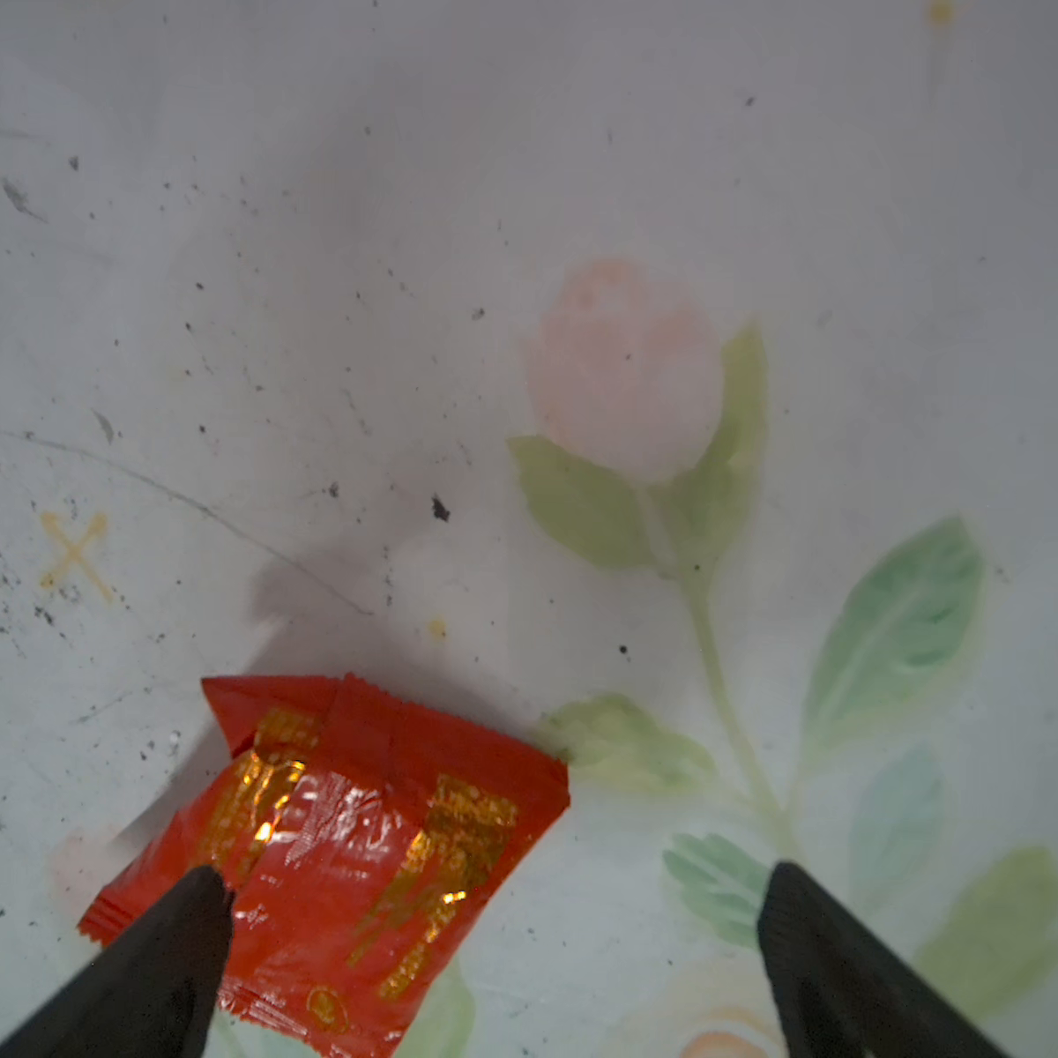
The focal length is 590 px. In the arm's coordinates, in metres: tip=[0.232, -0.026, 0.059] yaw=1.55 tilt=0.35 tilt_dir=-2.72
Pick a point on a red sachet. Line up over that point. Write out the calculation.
Red sachet: pixel (376, 809)
Spot straight below the gripper: (511, 774)
Gap right in the image ≈ -0.026 m
Gap up in the image ≈ -0.002 m
Image right, in the arm's axes = (cos(yaw), sin(yaw)) = (cos(1.55), sin(1.55)) = (0.021, 1.000)
Image up, in the arm's axes = (-sin(yaw), cos(yaw)) = (-1.000, 0.021)
Move = gap right × image right + gap up × image up = -0.026 × (0.021, 1.000) + (-0.002) × (-1.000, 0.021) = (0.001, -0.026) m
New position = tip + move = (0.232, -0.026) + (0.001, -0.026) = (0.233, -0.052) m
Distance to move = √(0.001² + (-0.026)²) = 0.026 m
Lined up before the move (within 0.02 m)? 0.026 ≥ 0.02, so no
